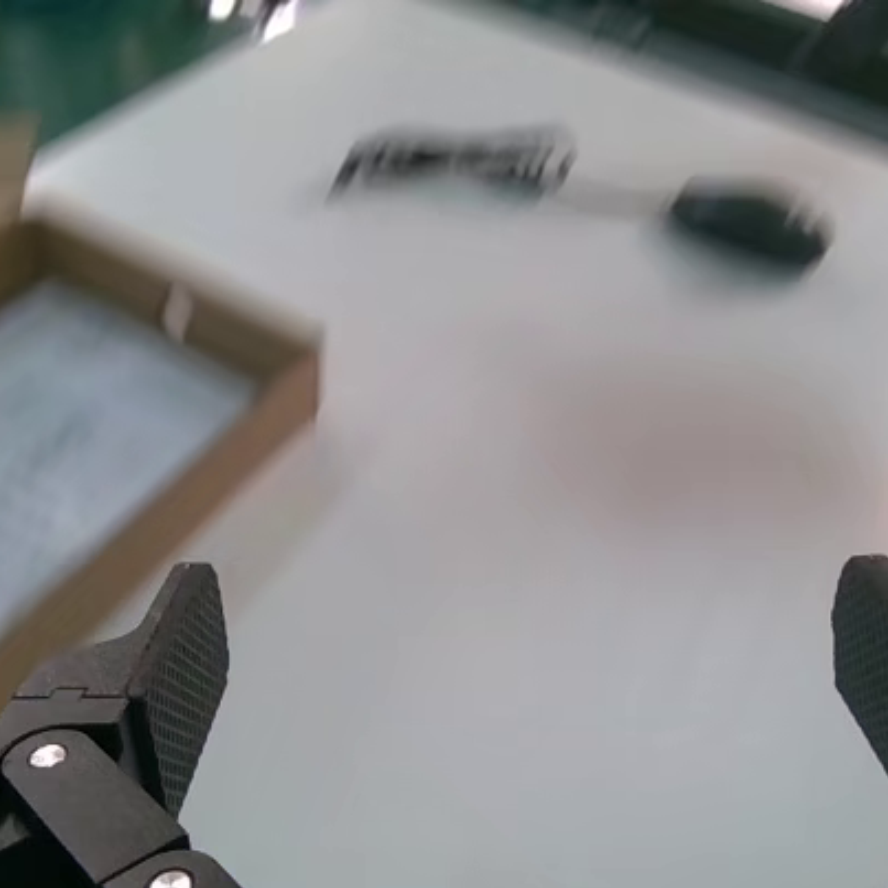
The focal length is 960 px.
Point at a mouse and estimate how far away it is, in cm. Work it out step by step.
Pixel: (741, 219)
Edge pixels: (675, 200), (828, 241)
Span in pixels = √((828 − 675)² + (241 − 200)²) = 158 px
Real span ≈ 10.3 cm
Distance from the camera = focal length × real span / span in pixels = 960 × 10.3 / 158 = 62.6 cm
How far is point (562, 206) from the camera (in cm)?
65.0
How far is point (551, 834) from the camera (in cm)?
36.4
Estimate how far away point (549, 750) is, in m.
0.388
